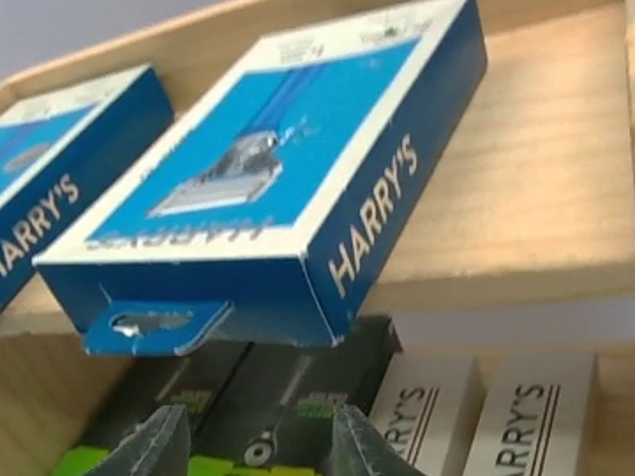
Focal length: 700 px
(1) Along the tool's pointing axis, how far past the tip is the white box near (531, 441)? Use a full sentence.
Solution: Ignoring sideways offset, the white box near (531, 441) is ahead of the fingertips along the gripper's pointing direction by 0.114m.
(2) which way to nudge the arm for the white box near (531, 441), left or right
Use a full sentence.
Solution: Aligning the TCP with the white box near (531, 441) requires a shift to the right.
